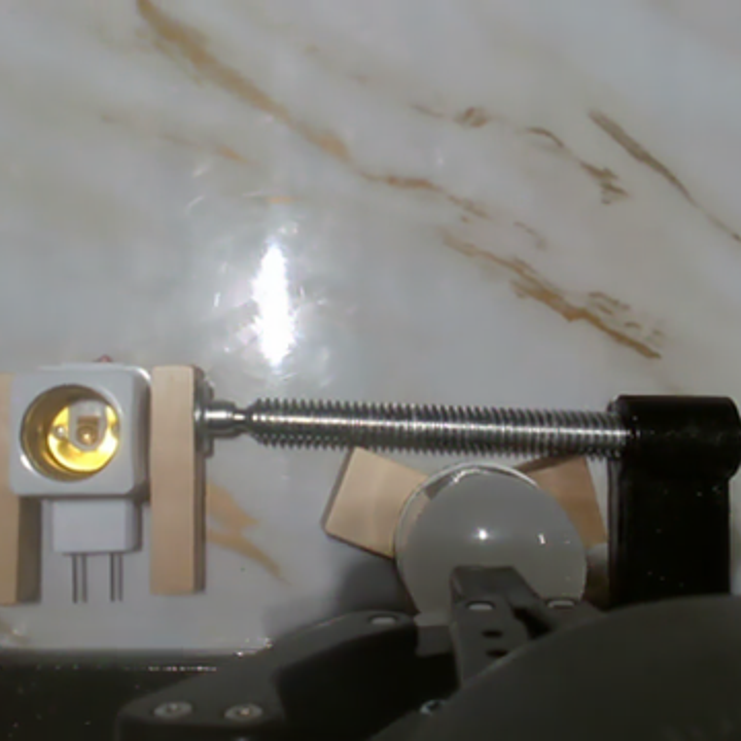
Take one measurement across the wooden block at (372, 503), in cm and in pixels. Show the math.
Physical size ≈ 3.0 cm
Endpoints: (356, 546), (389, 460)
Size in pixels = √((389 − 356)² + (546 − 460)²) = 92 px
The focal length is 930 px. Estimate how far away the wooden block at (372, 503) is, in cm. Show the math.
Depth = focal length × physical size ÷ size in pixels = 930 × 3.0 ÷ 92 = 30.3 cm
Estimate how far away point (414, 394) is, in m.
0.34
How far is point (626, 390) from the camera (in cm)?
33.8
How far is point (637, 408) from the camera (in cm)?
31.6
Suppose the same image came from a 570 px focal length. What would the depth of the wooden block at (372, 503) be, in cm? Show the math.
Depth = focal length × physical size ÷ size in pixels = 570 × 3.0 ÷ 92 = 18.6 cm
